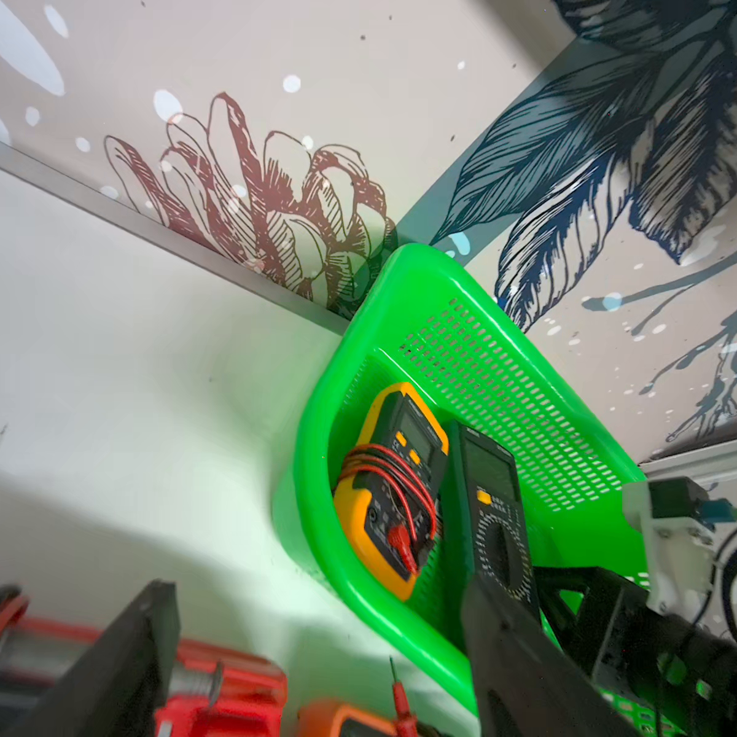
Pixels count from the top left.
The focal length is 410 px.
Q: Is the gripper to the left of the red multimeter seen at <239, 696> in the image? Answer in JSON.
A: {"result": false}
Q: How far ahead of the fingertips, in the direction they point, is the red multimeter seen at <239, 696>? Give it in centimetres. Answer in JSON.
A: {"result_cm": 3.0}
